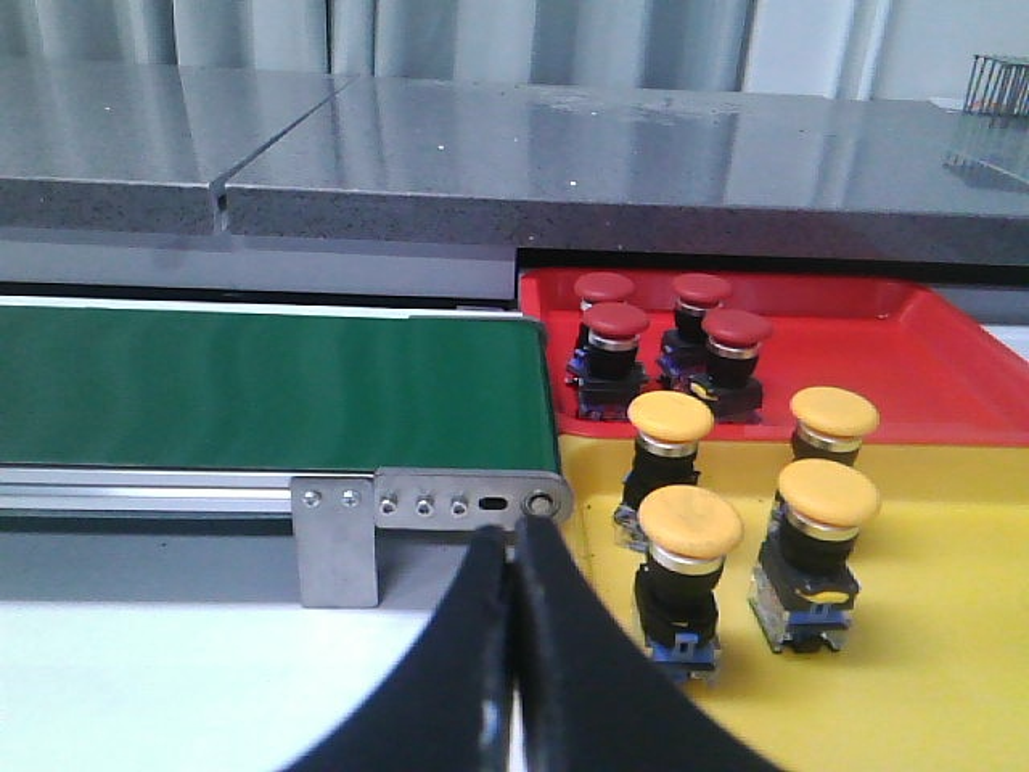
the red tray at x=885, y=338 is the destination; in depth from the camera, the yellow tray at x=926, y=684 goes farther
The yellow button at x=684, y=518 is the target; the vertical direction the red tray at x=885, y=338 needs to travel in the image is down.
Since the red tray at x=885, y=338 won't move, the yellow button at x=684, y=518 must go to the right in the image to meet it.
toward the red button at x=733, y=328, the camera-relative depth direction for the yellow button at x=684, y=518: farther
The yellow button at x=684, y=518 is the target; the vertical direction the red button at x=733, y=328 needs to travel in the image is down.
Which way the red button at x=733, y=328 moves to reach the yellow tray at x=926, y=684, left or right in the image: right.
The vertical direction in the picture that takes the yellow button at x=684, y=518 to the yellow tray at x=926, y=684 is down.
